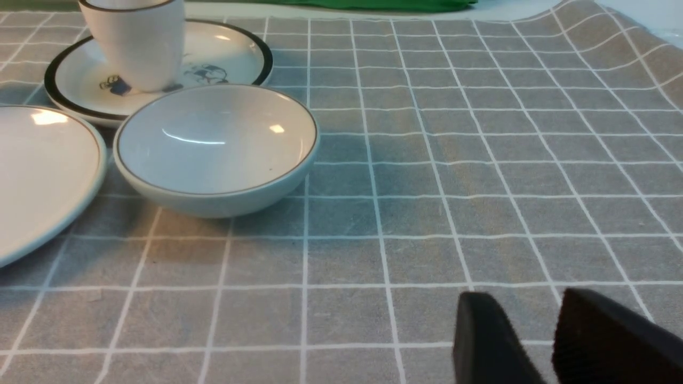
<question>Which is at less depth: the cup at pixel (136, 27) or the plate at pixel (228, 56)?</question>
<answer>the cup</answer>
